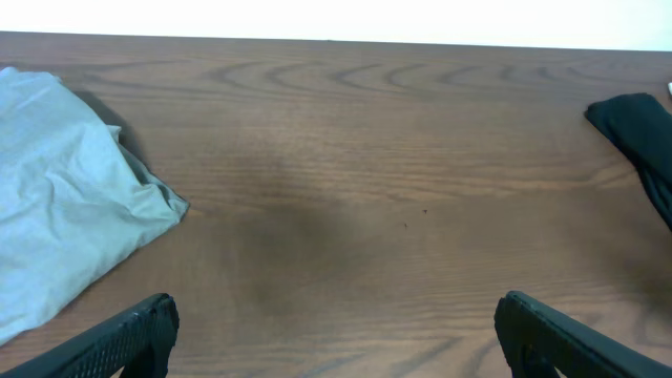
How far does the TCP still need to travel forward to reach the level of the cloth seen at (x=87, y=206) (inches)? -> 9.4in
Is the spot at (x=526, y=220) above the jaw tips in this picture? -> yes
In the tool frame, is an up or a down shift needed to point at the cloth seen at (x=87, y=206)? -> down
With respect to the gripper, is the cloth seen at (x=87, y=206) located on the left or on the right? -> left
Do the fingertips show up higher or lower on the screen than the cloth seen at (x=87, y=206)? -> lower
